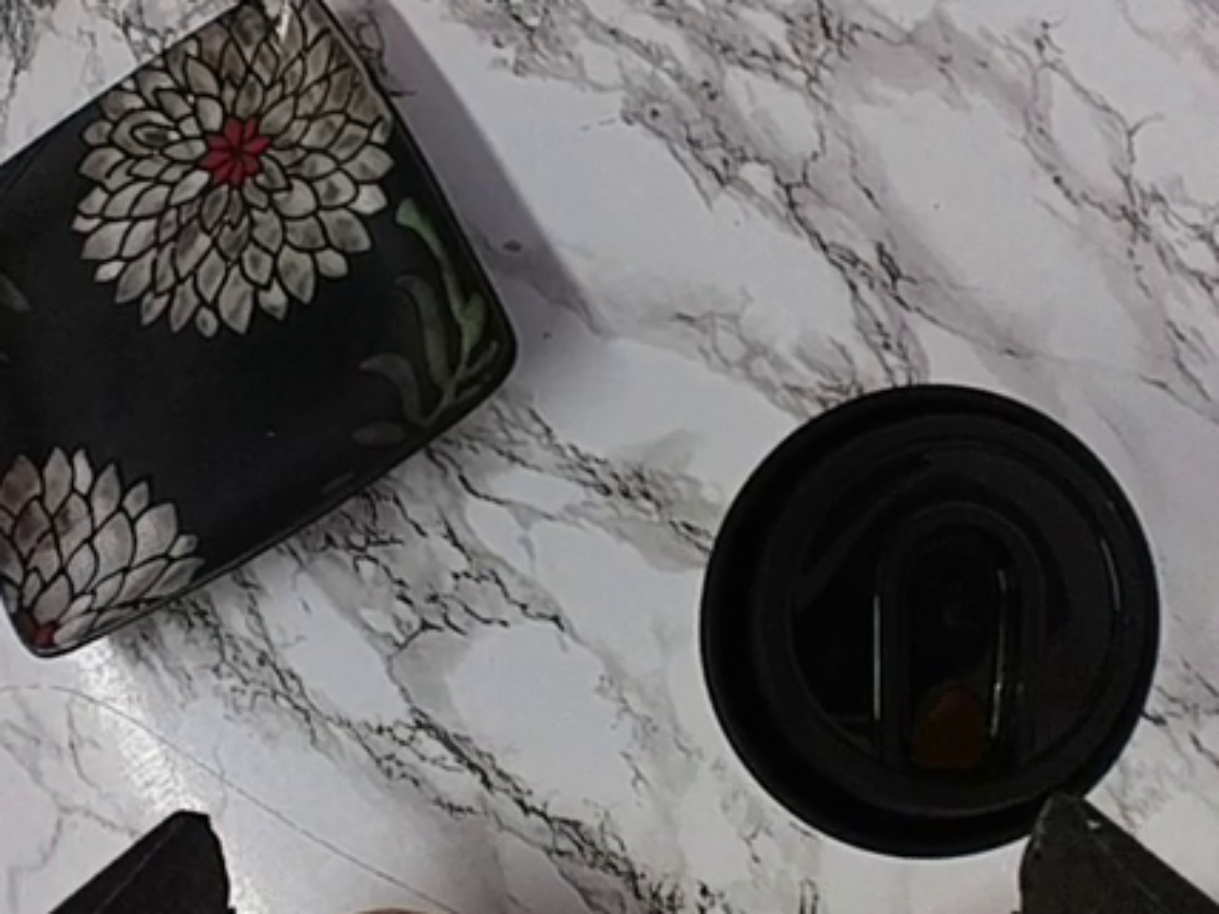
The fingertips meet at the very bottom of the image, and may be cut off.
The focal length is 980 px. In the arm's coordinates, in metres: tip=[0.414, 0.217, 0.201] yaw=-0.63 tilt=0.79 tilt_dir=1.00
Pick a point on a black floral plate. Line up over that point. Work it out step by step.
Black floral plate: at (215, 303)
Where the gripper would land: (662, 774)
Gap right in the image ~ -0.148 m
Gap up in the image ~ 0.149 m
Image right, in the arm's axes = (cos(yaw), sin(yaw)) = (cos(-0.63), sin(-0.63)) = (0.808, -0.589)
Image up, in the arm's axes = (-sin(yaw), cos(yaw)) = (0.589, 0.808)
Move = gap right * image right + gap up * image up = -0.148 * (0.808, -0.589) + 0.149 * (0.589, 0.808) = (-0.032, 0.208) m
Goal = tip + move = (0.414, 0.217) + (-0.032, 0.208) = (0.382, 0.425) m
Distance to move = sqrt((-0.032)**2 + 0.208**2) = 0.210 m
Lined up to begin with (within 0.02 m)? 0.210 >= 0.02, so no
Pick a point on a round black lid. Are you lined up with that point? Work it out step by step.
Round black lid: at (935, 602)
Where the gripper would land: (662, 774)
Gap right in the image ~ 0.050 m
Gap up in the image ~ 0.035 m
Image right, in the arm's axes = (cos(yaw), sin(yaw)) = (cos(-0.63), sin(-0.63)) = (0.808, -0.589)
Image up, in the arm's axes = (-sin(yaw), cos(yaw)) = (0.589, 0.808)
Move = gap right * image right + gap up * image up = 0.050 * (0.808, -0.589) + 0.035 * (0.589, 0.808) = (0.061, -0.001) m
Goal = tip + move = (0.414, 0.217) + (0.061, -0.001) = (0.475, 0.216) m
Distance to move = sqrt(0.061**2 + (-0.001)**2) = 0.061 m
Lined up (within 0.02 m)? 0.061 >= 0.02, so no
